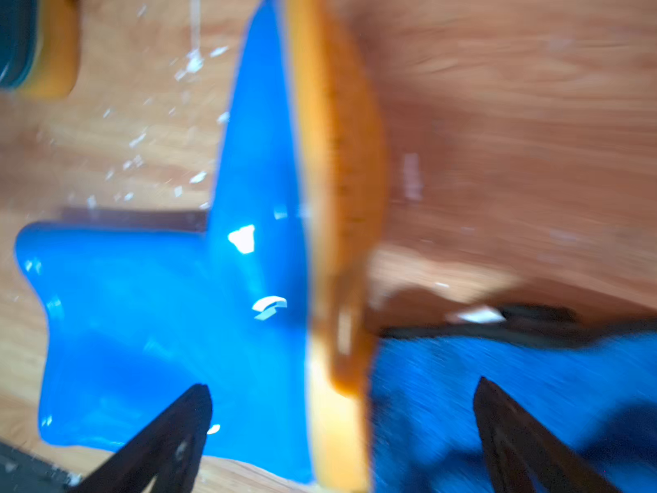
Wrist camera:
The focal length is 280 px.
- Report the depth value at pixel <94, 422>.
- 21.2 centimeters
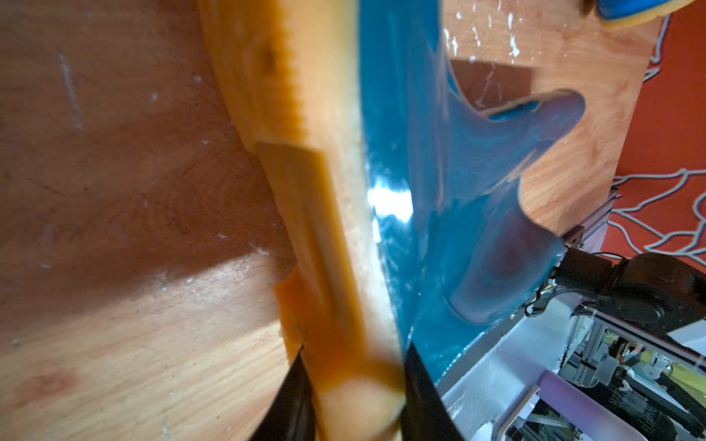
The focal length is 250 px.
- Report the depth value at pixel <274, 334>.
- 14.9 centimeters
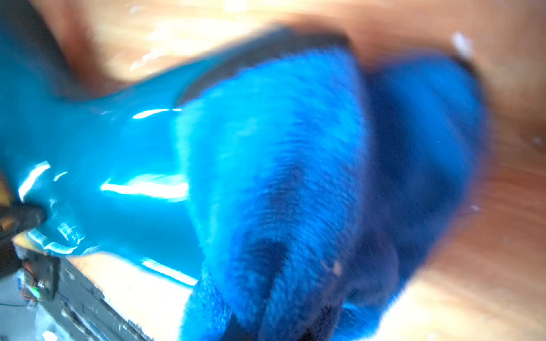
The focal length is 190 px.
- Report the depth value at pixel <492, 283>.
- 10.0 centimeters
